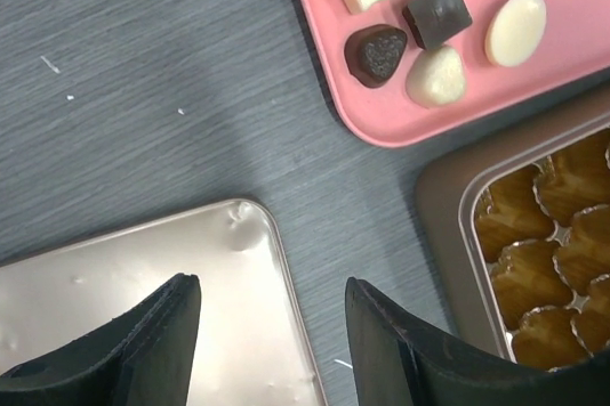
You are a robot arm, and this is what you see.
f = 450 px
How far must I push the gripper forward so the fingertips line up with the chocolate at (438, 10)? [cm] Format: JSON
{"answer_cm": 14}

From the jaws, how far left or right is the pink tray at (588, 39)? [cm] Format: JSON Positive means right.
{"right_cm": 18}

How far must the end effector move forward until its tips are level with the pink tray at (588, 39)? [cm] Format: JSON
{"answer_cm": 16}

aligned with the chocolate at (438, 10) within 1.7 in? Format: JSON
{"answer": false}

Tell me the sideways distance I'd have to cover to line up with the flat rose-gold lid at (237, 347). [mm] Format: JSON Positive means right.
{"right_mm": -23}

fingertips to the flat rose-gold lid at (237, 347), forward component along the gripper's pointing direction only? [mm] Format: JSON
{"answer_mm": 38}

